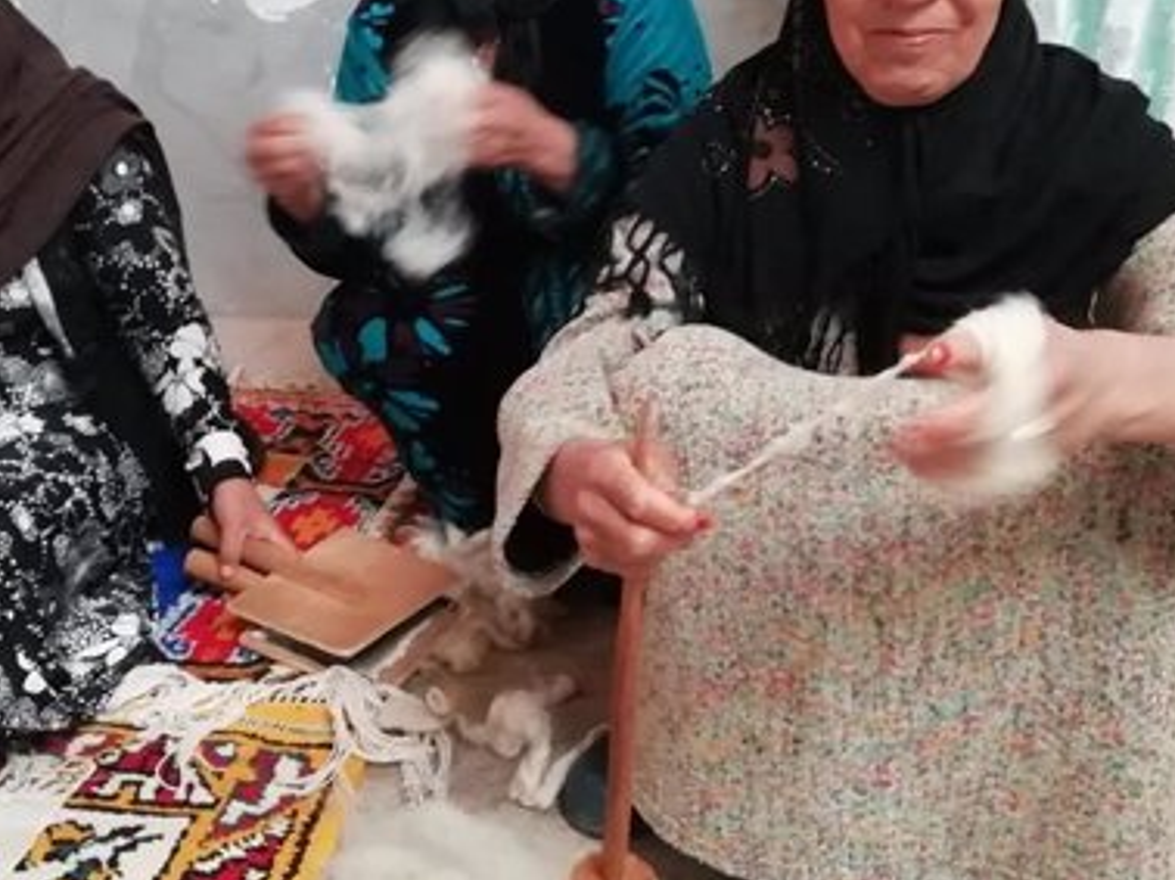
- What's the real length of the spun white yarn located at (x=1002, y=408), longest dimension?
- approx. 0.7 ft
